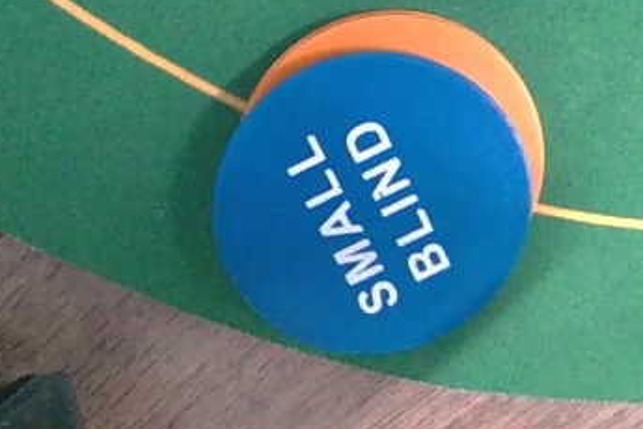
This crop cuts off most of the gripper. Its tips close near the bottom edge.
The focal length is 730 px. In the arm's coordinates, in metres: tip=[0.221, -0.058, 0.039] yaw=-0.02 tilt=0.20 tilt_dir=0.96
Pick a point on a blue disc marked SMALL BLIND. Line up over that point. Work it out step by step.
Blue disc marked SMALL BLIND: at (373, 204)
Going straight down, the gripper lands at: (385, 329)
Offset right in the picture ≈ -0.001 m
Offset up in the picture ≈ 0.021 m
Picture right, in the arm's axes = (cos(yaw), sin(yaw)) = (cos(-0.02), sin(-0.02)) = (1.000, -0.020)
Picture up, in the arm's axes = (-sin(yaw), cos(yaw)) = (0.020, 1.000)
Move = offset right · picture right + offset up · picture up = -0.001 · (1.000, -0.020) + 0.021 · (0.020, 1.000) = (-0.001, 0.021) m
Target = tip + move = (0.221, -0.058) + (-0.001, 0.021) = (0.220, -0.037) m
Distance to move = √((-0.001)² + 0.021²) = 0.021 m
Lined up already (within 0.02 m)? 0.021 ≥ 0.02, so no
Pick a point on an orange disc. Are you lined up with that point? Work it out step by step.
Orange disc: at (446, 51)
Going straight down, the gripper lands at: (385, 329)
Offset right in the picture ≈ 0.010 m
Offset up in the picture ≈ 0.043 m
Picture right, in the arm's axes = (cos(yaw), sin(yaw)) = (cos(-0.02), sin(-0.02)) = (1.000, -0.020)
Picture up, in the arm's axes = (-sin(yaw), cos(yaw)) = (0.020, 1.000)
Move = offset right · picture right + offset up · picture up = 0.010 · (1.000, -0.020) + 0.043 · (0.020, 1.000) = (0.011, 0.043) m
Target = tip + move = (0.221, -0.058) + (0.011, 0.043) = (0.232, -0.015) m
Distance to move = √(0.011² + 0.043²) = 0.044 m
Lined up (within 0.02 m)? 0.044 ≥ 0.02, so no
